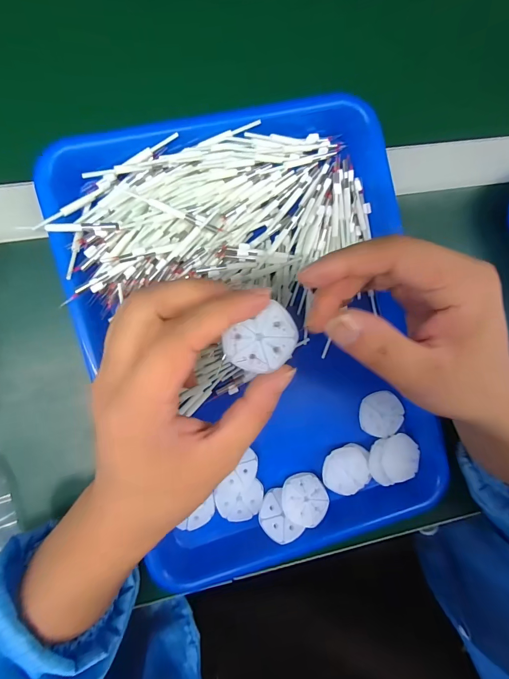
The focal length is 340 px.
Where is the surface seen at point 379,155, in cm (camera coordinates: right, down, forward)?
(9.6, -14.1, 25.8)

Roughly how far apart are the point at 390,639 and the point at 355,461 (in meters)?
0.13

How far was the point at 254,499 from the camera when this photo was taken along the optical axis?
269 mm

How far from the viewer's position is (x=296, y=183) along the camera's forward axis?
0.852 ft

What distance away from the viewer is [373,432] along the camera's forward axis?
284 millimetres

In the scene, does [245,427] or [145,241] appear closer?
[245,427]

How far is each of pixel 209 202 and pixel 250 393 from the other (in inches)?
5.66

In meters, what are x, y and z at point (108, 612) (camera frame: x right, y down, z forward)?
(-0.096, 0.180, 0.222)

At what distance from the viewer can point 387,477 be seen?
27.7 cm

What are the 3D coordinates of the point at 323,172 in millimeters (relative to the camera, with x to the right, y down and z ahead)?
(54, -131, 264)

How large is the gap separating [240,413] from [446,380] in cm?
10.6

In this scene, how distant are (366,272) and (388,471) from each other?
18.7 cm

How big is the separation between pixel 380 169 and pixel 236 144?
4.42 inches

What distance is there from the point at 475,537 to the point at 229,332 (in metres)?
0.30

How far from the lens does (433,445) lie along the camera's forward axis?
0.919ft

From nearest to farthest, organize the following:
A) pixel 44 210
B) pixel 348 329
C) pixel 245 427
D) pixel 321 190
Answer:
1. pixel 348 329
2. pixel 245 427
3. pixel 44 210
4. pixel 321 190

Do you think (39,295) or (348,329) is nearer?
(348,329)

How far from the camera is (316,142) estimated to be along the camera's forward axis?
259 mm

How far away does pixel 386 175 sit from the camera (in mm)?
258

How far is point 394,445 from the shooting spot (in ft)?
0.92

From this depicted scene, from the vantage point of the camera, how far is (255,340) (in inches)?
6.93

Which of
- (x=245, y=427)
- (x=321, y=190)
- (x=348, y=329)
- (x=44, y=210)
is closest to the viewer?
(x=348, y=329)
